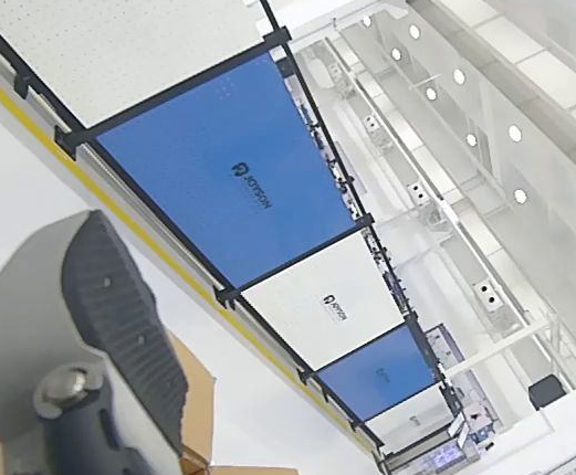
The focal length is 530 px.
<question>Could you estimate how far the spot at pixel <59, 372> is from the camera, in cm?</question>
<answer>8.9 centimeters</answer>
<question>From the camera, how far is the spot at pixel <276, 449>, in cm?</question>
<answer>337.9 centimeters</answer>
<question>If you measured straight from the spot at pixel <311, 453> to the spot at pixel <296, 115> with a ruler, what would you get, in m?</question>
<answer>2.442 meters</answer>
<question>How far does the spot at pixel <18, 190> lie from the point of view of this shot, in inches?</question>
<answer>85.5 inches</answer>
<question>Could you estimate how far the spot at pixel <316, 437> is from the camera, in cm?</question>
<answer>425.0 centimeters</answer>
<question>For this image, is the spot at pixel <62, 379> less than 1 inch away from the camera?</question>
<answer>No</answer>
